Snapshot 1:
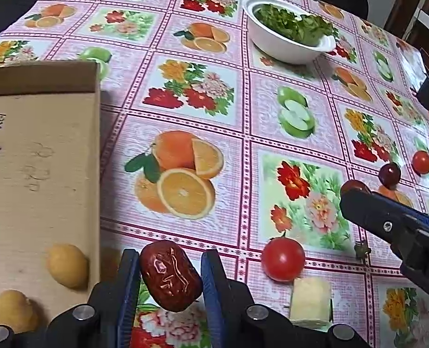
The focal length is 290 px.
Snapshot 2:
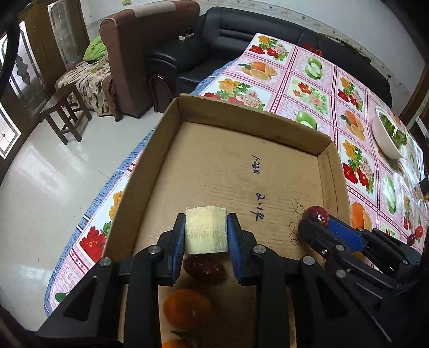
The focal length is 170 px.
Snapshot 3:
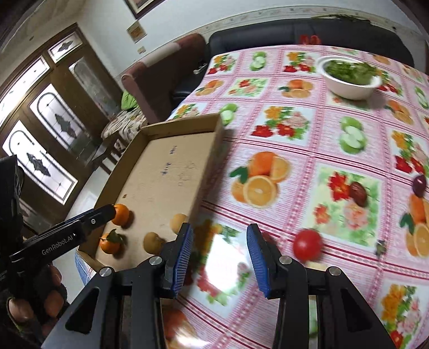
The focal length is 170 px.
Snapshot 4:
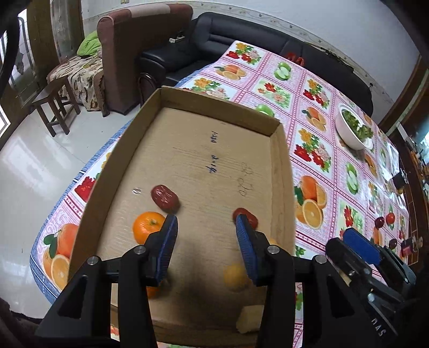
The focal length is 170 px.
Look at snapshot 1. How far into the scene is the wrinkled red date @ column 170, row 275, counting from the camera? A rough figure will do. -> 0.11 meters.
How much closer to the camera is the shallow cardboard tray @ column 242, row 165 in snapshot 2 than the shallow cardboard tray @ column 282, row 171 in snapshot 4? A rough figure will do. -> 0.03 meters.
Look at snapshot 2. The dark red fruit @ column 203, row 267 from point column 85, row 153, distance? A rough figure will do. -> 1.46 meters.
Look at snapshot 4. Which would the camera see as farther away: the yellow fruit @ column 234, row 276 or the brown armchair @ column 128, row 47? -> The brown armchair.
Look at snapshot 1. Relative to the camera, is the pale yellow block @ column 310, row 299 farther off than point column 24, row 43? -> Nope.
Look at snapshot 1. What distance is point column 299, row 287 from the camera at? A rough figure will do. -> 0.18 meters.
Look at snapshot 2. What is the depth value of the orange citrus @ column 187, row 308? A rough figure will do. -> 0.08 meters.
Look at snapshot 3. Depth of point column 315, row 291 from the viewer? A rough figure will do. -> 0.06 meters.
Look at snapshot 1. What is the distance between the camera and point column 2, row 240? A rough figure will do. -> 0.16 meters.
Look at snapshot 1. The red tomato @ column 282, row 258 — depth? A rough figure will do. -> 0.19 meters.
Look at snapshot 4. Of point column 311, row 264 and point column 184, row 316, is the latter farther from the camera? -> Yep.
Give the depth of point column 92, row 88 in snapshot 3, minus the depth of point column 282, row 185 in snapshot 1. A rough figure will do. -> 1.93 meters.
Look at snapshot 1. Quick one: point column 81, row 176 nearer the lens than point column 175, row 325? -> Nope.
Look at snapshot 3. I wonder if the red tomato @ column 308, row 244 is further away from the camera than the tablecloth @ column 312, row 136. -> Nope.
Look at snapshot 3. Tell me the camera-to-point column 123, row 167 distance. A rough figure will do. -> 0.33 meters.
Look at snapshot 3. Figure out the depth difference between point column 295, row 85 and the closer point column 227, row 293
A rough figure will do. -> 0.17 meters.
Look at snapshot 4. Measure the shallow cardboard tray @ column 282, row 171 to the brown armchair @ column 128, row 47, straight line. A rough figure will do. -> 1.27 meters.
